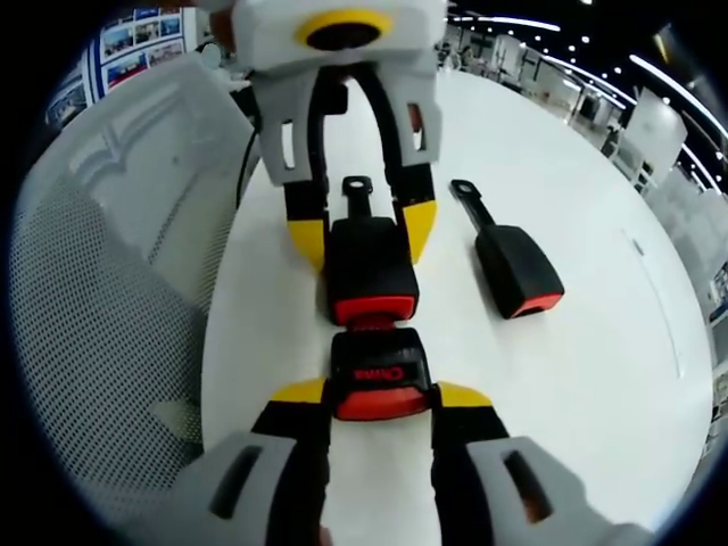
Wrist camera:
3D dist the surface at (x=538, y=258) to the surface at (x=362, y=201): 14 centimetres
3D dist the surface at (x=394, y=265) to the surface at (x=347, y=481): 12 centimetres
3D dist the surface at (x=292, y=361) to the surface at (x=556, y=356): 18 centimetres
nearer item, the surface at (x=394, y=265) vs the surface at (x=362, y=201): the surface at (x=394, y=265)
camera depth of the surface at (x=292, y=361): 13 centimetres
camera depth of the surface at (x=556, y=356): 13 centimetres
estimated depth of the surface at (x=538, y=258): 15 centimetres
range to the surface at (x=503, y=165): 27 centimetres
